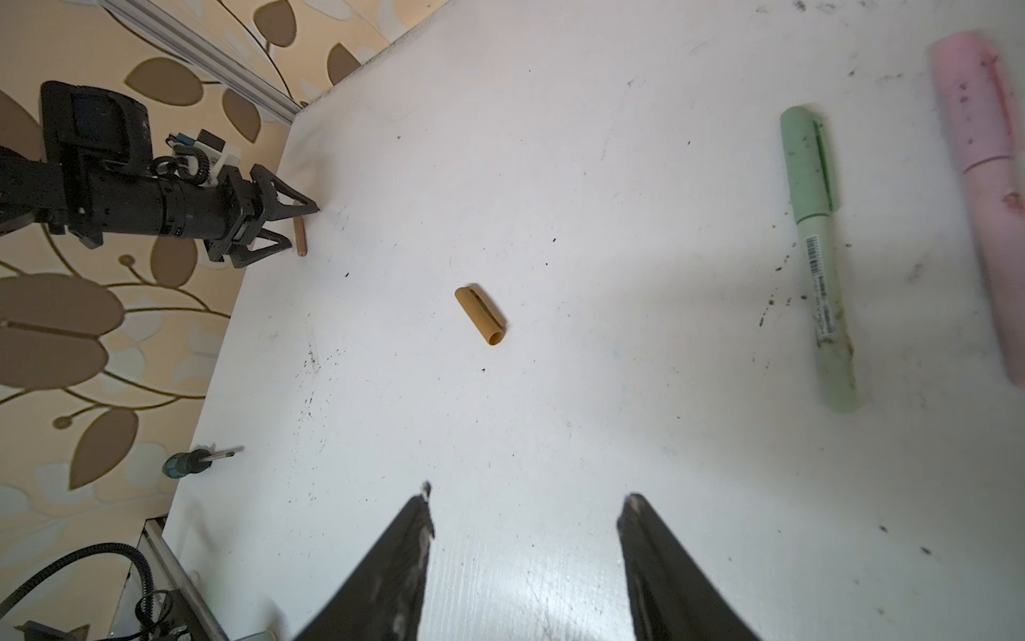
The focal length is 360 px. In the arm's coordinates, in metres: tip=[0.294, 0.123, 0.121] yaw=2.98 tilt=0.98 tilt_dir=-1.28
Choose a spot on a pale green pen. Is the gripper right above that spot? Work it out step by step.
Pale green pen: pixel (813, 190)
Spot straight below the gripper: (642, 488)
Gap right in the picture ≈ 0.097 m
Gap up in the picture ≈ 0.120 m
Picture right, in the arm's axes = (cos(yaw), sin(yaw)) = (cos(2.98), sin(2.98)) = (-0.987, 0.161)
Picture up, in the arm's axes = (-sin(yaw), cos(yaw)) = (-0.161, -0.987)
Move = gap right * picture right + gap up * picture up = 0.097 * (-0.987, 0.161) + 0.120 * (-0.161, -0.987) = (-0.115, -0.103) m
New position = tip + move = (0.294, 0.123) + (-0.115, -0.103) = (0.179, 0.020) m
Length of the move = sqrt((-0.115)^2 + (-0.103)^2) = 0.154 m
Lined up (within 0.02 m)? 0.154 >= 0.02, so no
